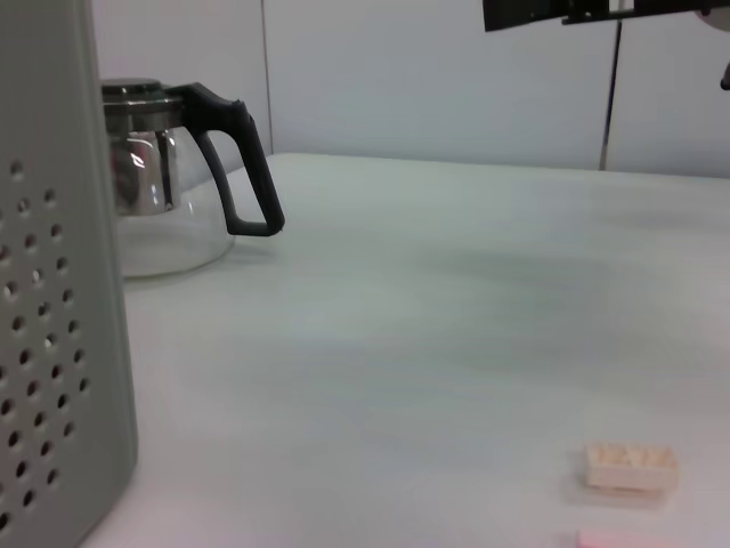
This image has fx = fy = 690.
Find which of the surface at <565, 380> and the black handle at <260, 177> lies farther from the camera.
black handle at <260, 177>
Find which of the surface at <355, 107> and the surface at <705, 404> lies farther from the camera.
surface at <355, 107>
Find which of the surface at <427, 306> and the surface at <100, 195> lies farther from the camera.
surface at <427, 306>
Find which of the surface at <609, 436> and the surface at <23, 492> lies farther from the camera.
surface at <609, 436>
Compute the norm of the vector from the surface at <23, 492> to the black handle at <260, 177>. (in inches) Leave out the unit.
11.6
